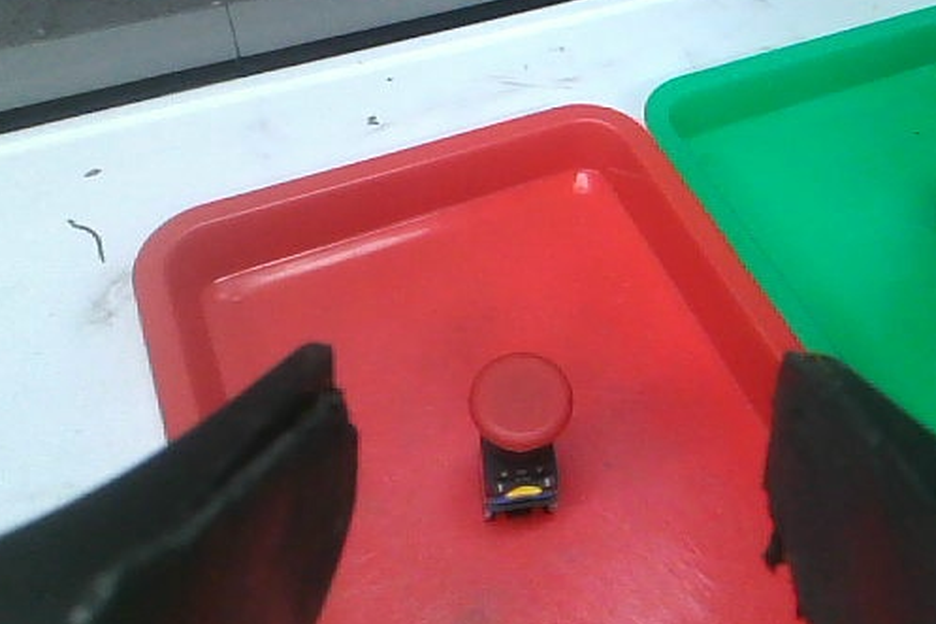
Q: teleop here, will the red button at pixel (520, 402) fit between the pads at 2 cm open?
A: no
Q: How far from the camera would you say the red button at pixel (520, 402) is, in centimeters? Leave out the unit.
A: 33.7
